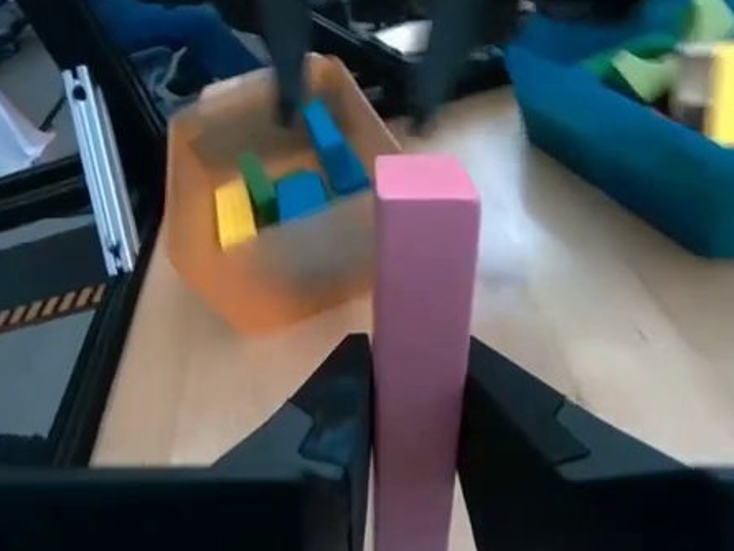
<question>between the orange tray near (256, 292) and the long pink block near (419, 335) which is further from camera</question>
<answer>orange tray</answer>
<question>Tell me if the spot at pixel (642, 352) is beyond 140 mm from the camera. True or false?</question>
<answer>true</answer>
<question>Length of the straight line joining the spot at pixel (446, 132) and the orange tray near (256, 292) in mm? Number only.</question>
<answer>202</answer>
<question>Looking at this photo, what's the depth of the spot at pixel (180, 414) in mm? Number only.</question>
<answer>270</answer>
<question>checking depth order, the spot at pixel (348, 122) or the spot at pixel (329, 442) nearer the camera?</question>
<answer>spot at pixel (329, 442)</answer>
